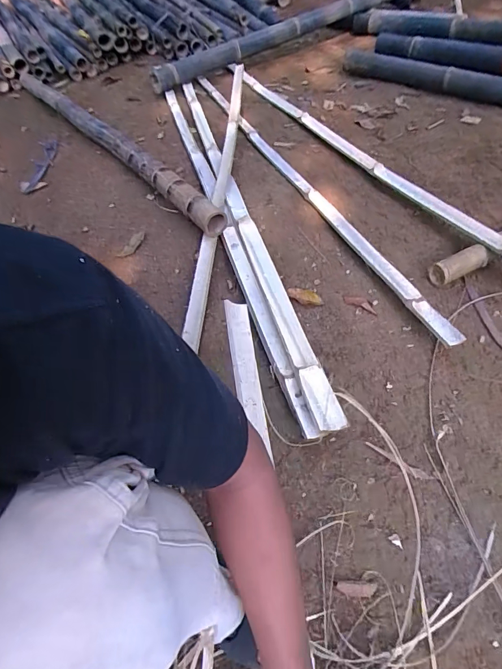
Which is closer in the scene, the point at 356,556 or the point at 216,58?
the point at 356,556

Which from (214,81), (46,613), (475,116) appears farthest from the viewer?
(214,81)

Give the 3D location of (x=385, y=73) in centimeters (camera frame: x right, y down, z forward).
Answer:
(66.1, -127.9, 197.3)

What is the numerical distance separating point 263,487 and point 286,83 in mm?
2224

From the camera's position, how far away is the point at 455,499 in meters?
0.682

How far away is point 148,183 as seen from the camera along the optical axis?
50.93 inches

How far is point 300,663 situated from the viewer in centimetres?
35.1

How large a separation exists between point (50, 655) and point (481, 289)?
108.9cm

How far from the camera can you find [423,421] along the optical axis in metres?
0.777

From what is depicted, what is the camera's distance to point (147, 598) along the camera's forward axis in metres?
0.209

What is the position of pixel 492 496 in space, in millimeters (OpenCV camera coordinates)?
(407, 273, 678)

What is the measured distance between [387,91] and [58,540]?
6.998 feet

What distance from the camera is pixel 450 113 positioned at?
1695 mm

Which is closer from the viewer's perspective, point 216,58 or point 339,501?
point 339,501

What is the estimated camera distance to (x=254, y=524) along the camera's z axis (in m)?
0.355

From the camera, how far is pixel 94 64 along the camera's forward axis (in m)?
2.276

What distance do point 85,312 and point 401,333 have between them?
2.791 ft

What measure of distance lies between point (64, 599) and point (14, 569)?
0.087 feet

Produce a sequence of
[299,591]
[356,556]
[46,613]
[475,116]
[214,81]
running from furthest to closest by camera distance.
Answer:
[214,81], [475,116], [356,556], [299,591], [46,613]

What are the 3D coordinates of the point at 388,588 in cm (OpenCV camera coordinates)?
(20.6, 38.2, 60.5)

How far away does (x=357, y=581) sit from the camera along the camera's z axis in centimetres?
61.6

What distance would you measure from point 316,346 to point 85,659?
2.452 ft

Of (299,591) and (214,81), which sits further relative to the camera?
(214,81)
